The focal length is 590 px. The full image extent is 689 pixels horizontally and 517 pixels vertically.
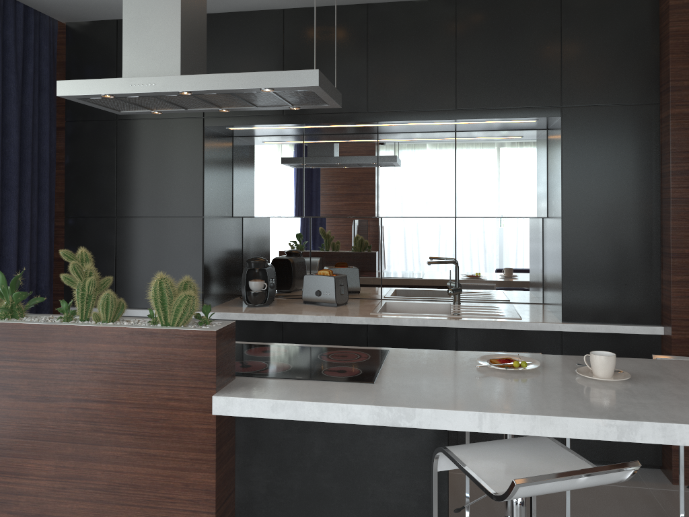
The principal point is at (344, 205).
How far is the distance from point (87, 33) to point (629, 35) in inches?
125

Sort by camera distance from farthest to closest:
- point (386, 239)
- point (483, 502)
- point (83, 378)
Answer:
point (386, 239) > point (483, 502) > point (83, 378)

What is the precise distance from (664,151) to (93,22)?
3.40 m

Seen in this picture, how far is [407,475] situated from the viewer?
6.54 feet

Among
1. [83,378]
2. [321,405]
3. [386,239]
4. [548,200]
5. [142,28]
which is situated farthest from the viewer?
[386,239]

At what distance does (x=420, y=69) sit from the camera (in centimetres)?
335

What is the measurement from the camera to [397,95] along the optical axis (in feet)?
11.0

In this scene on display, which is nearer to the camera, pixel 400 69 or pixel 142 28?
pixel 142 28

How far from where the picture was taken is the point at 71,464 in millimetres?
2025

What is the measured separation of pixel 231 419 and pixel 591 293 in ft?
6.72

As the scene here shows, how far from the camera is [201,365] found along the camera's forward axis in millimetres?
1945

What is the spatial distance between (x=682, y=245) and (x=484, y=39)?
148 centimetres

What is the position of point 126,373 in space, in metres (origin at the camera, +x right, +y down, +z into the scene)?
(-0.73, 0.56, 1.99)

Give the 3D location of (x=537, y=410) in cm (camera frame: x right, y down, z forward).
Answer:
(57, 61, 176)

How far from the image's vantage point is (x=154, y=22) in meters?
2.34

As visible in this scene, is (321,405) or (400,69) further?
(400,69)

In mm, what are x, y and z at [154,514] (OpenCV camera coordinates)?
(-630, 1024, 1969)

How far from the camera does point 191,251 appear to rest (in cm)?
358

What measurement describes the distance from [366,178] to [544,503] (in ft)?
6.81

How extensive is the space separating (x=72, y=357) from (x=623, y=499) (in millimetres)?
2522

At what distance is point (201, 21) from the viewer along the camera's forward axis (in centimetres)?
252

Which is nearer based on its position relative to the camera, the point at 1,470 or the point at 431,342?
the point at 1,470

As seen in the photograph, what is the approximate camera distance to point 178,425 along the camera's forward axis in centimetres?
196
